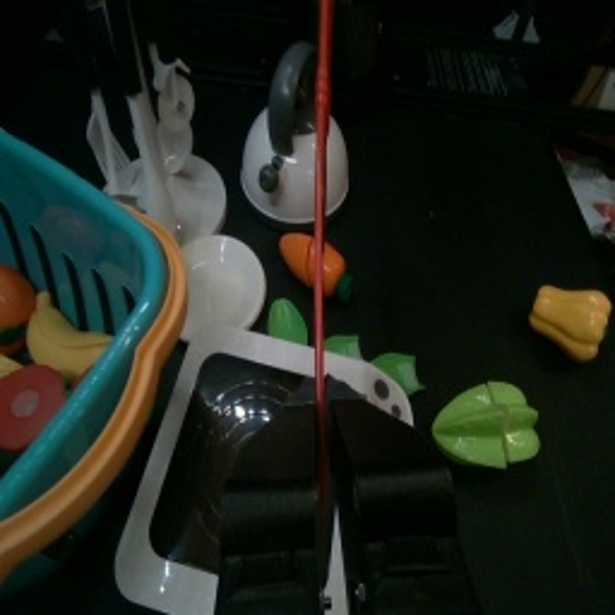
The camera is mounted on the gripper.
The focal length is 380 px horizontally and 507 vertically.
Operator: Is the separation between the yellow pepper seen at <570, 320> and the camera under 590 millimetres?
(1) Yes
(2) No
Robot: 1
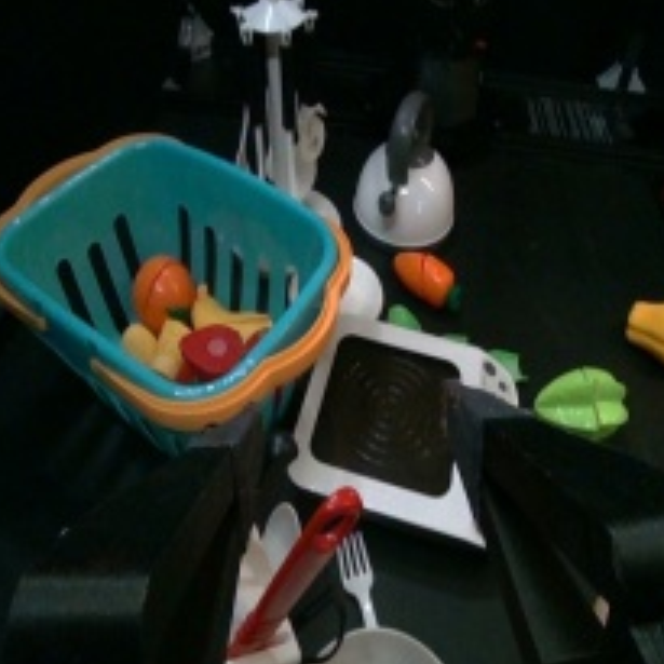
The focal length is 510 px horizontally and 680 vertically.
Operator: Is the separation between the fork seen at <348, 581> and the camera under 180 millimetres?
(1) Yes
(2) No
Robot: 2
